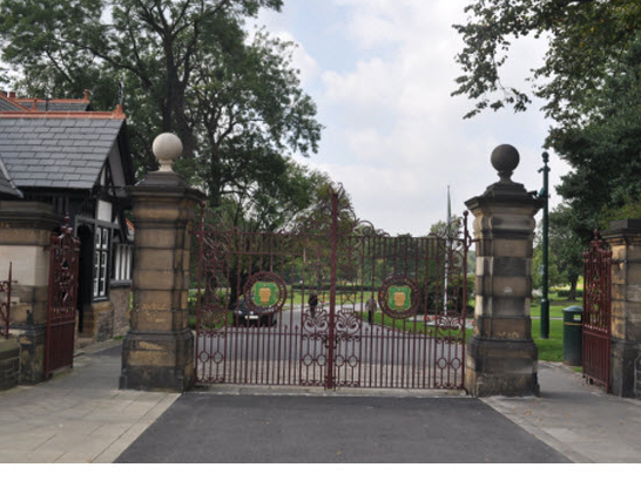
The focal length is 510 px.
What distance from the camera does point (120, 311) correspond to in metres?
16.9

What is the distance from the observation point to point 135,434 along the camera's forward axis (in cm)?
574

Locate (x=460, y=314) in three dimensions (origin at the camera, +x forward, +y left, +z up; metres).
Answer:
(8.63, -2.40, -1.28)

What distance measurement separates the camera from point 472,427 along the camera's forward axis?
6162 millimetres

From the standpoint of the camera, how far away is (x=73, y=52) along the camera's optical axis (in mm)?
23099

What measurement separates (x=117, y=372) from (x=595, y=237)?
29.7 ft

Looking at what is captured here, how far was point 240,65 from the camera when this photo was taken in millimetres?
22252

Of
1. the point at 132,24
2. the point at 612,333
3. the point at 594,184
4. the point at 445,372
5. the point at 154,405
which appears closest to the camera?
the point at 154,405

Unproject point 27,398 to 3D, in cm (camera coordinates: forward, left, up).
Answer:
(731, 414, -224)

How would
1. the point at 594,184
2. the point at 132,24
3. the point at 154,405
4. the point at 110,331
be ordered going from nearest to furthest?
the point at 154,405
the point at 110,331
the point at 594,184
the point at 132,24

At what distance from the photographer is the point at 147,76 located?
2368 centimetres

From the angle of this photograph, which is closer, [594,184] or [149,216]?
[149,216]

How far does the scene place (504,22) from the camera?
1168cm

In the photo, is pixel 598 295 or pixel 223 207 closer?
pixel 598 295

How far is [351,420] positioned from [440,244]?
324cm

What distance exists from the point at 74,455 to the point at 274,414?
7.86 ft

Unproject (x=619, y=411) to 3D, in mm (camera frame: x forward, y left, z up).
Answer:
(7028, -4208, -2406)

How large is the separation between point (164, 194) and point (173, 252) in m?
0.90

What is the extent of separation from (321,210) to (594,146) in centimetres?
1595

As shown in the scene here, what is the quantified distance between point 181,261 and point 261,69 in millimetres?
17803

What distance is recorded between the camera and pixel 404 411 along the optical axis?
691 cm

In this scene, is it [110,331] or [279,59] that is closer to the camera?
[110,331]

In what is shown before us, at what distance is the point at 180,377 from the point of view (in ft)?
25.4
